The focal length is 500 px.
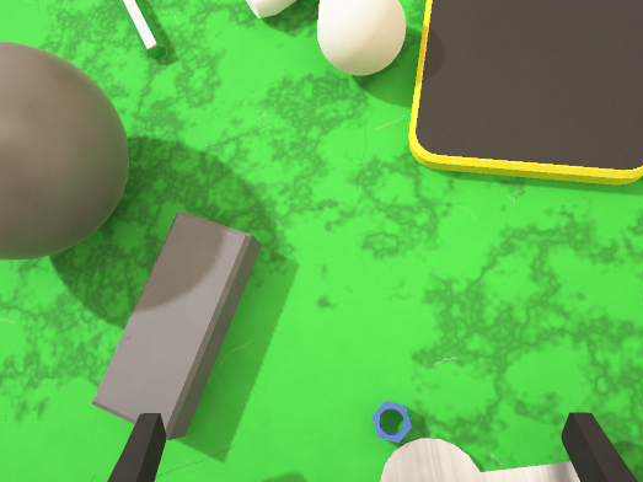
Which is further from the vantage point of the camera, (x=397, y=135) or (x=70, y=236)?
(x=397, y=135)

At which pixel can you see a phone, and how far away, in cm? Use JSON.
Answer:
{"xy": [540, 55], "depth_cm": 15.7}

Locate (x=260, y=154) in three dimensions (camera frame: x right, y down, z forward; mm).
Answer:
(-21, -30, 173)

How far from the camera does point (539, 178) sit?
0.15 m

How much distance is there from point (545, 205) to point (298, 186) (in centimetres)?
7.7

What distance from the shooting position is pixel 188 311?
0.483 ft

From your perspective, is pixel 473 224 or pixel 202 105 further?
pixel 202 105

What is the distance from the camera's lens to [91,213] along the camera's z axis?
14.4 cm

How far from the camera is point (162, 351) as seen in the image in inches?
5.72

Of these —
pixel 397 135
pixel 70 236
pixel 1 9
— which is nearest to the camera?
pixel 70 236

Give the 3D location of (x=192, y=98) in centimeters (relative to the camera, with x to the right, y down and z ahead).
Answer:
(-4.8, -5.2, 18.4)

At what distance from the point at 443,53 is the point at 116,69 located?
123 millimetres

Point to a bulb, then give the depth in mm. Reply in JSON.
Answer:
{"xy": [354, 16], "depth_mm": 149}

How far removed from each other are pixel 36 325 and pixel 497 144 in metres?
0.16

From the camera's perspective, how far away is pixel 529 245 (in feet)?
0.49

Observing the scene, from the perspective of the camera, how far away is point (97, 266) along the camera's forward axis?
0.17m

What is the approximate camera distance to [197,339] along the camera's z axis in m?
0.14

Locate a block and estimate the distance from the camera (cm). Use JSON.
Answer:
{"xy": [178, 323], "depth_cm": 14.7}

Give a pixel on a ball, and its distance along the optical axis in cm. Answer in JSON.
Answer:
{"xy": [15, 151], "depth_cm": 12.3}

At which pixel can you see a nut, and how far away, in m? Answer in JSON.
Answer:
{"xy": [382, 432], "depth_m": 0.139}

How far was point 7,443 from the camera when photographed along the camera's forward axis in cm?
16.1

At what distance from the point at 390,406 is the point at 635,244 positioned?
84mm
